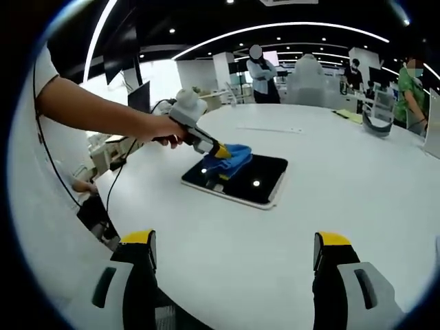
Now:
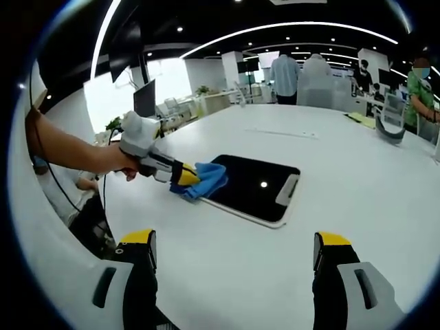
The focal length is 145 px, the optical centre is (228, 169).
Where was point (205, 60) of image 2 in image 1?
[196, 62]
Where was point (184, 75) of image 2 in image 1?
[176, 76]
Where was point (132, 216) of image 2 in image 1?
[133, 209]
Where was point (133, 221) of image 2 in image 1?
[135, 213]
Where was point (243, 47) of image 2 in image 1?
[234, 47]
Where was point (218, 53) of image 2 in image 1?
[209, 54]
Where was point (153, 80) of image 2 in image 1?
[148, 82]
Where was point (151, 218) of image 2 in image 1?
[153, 209]
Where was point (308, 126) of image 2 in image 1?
[297, 123]
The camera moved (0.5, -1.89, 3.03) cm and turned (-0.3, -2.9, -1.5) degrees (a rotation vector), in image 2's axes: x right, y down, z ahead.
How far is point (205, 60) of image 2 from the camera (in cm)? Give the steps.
Match in image 1: (196, 62)
Lens distortion: too large to triangulate
Depth ≈ 479.9 cm
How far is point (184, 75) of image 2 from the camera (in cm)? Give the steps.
Match in image 1: (176, 76)
Lens distortion: too large to triangulate
Depth ≈ 444.2 cm
